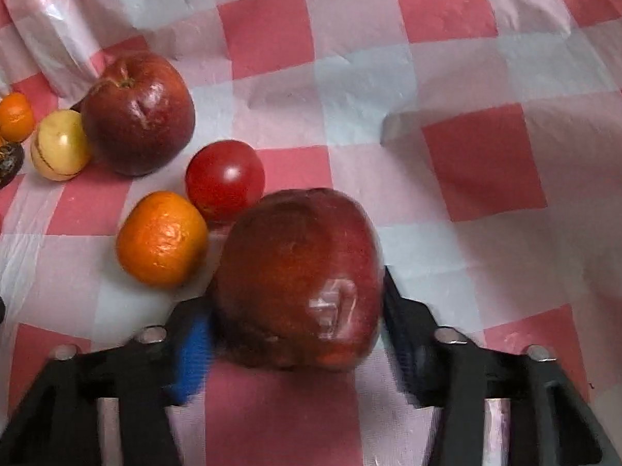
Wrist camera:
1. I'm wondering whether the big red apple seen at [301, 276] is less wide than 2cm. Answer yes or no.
No
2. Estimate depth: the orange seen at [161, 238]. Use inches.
Roughly 4.2in
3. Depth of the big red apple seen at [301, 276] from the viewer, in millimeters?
Roughly 81mm
